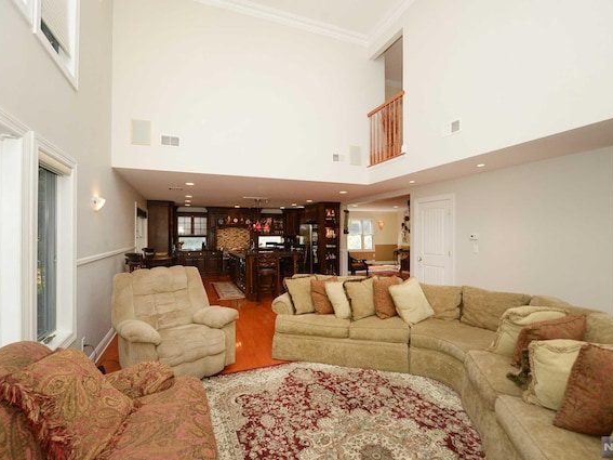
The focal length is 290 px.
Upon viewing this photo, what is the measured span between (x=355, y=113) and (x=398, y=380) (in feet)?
15.7

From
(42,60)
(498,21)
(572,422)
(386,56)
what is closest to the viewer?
(572,422)

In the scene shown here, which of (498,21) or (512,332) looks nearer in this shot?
(512,332)

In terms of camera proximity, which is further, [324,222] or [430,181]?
[324,222]

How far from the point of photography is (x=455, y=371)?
262cm

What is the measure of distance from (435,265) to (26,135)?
5.73 m

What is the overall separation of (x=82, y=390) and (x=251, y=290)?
510 centimetres

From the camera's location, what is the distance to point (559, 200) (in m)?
3.68

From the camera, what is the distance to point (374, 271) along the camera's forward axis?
37.4 ft

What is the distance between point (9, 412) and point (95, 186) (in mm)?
3105

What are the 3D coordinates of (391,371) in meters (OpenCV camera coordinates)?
(0.89, 1.47, 2.99)

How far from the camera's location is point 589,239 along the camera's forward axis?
11.1ft

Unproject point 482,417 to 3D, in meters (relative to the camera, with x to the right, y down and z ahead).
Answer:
(1.19, 1.26, 1.94)

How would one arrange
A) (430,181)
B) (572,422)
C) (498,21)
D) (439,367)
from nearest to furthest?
(572,422) < (439,367) < (498,21) < (430,181)

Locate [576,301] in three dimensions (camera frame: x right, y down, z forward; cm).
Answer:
(327, 86, 349)

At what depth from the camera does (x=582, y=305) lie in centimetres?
348

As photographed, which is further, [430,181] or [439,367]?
[430,181]

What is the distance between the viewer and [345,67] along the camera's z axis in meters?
5.68

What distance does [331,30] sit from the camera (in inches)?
219

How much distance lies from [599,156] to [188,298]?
5027mm

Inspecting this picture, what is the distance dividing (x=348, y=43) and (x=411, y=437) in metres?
6.35

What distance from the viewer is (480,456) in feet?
6.18

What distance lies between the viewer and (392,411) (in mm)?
2321
